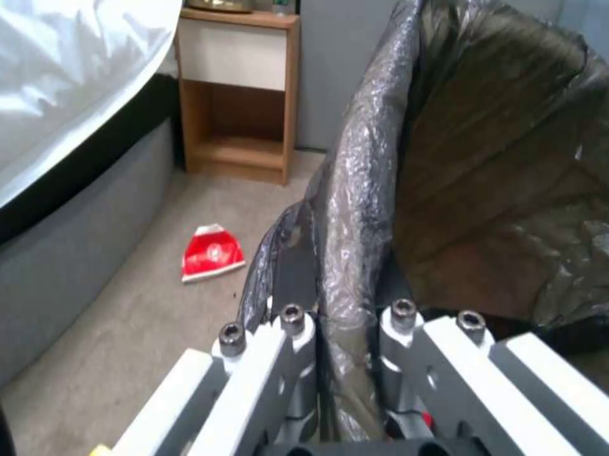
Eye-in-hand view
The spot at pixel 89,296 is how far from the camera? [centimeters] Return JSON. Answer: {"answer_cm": 65.5}
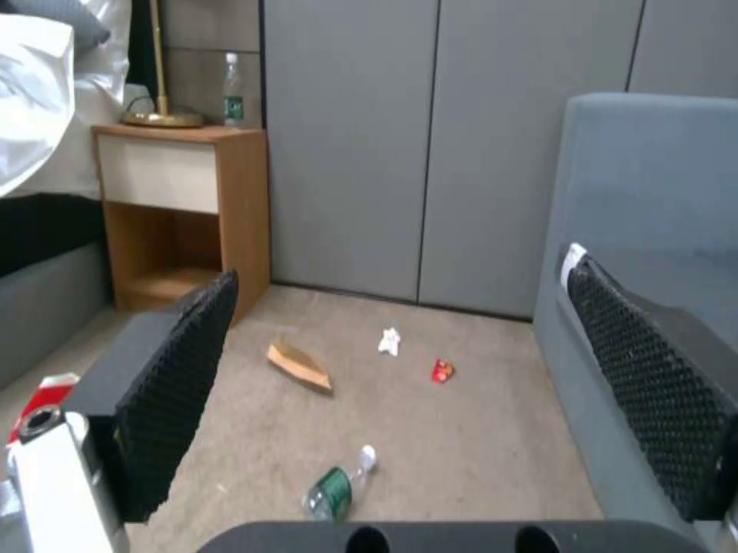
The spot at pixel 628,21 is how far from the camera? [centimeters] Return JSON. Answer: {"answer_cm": 100.8}
